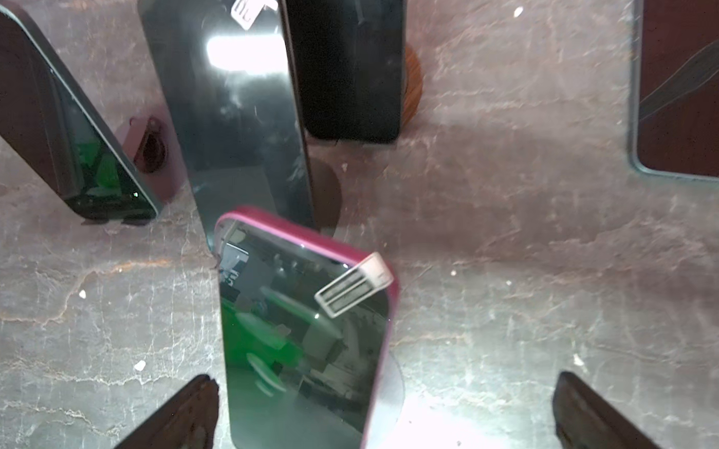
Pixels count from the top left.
Question: Under 10 centimeters from the camera, point column 422, row 386?
Answer: Nope

Question: Of the two, point column 203, row 268 and point column 254, row 303, which is closest to the camera? Answer in a sentence.
Answer: Between point column 203, row 268 and point column 254, row 303, the one more in the foreground is point column 254, row 303.

Question: Point column 644, row 64 is less than 10 centimeters from camera, true?
Answer: Nope

Question: Does the camera see point column 364, row 323 at a greater distance than point column 168, row 29?
Answer: Nope

Question: More than 15 centimeters between the camera and point column 186, row 369?
Answer: Yep

Question: How long would a straight line from point column 644, row 64 to point column 364, row 323 be? Use cm. Answer in a sentence.
Answer: The distance separating point column 644, row 64 and point column 364, row 323 is roughly 26.9 centimeters.

